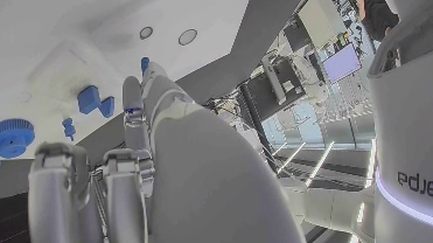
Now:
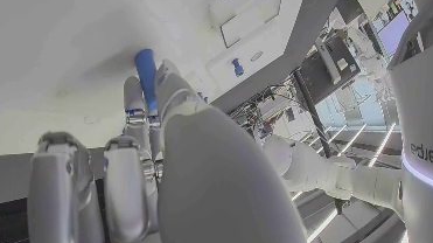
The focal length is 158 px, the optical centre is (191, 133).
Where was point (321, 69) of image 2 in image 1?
[267, 89]
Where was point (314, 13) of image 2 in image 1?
[277, 0]
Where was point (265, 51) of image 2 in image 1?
[204, 37]
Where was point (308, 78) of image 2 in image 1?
[254, 96]
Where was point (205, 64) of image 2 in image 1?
[89, 30]
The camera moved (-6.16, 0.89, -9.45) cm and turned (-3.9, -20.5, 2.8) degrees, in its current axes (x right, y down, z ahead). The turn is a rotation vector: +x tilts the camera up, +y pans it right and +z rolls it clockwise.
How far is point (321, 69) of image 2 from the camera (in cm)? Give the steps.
Match in image 1: (267, 89)
Lens distortion: too large to triangulate
Depth: about 98.0 cm
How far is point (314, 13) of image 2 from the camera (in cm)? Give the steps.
Match in image 1: (277, 0)
Lens distortion: too large to triangulate
Depth: about 20.4 cm
